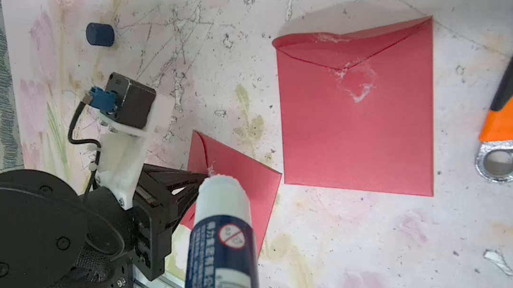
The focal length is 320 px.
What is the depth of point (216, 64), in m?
0.310
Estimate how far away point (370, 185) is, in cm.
23.9
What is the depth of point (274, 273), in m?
0.309
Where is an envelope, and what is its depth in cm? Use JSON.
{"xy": [355, 81], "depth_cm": 23.1}
